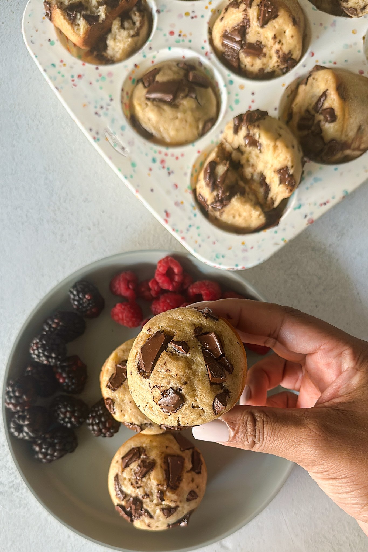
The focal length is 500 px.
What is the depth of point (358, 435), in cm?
21.4
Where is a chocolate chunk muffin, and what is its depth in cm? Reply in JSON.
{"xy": [250, 171], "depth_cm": 27.1}
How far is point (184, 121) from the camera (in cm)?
27.8
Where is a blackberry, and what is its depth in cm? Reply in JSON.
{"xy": [54, 444], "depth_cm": 28.7}
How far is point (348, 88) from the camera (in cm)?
26.2
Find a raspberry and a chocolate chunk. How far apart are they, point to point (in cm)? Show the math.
Raspberry: at (169, 273), depth ≈ 29.0 cm
Chocolate chunk: at (151, 352), depth ≈ 20.2 cm
Offset in the image plane ≈ 3.3 cm
Depth offset = 29.0 − 20.2 = 8.8 cm
Distance = √(offset in the image plane² + depth offset²) = √(3.3² + 8.8²) = 9.4 cm
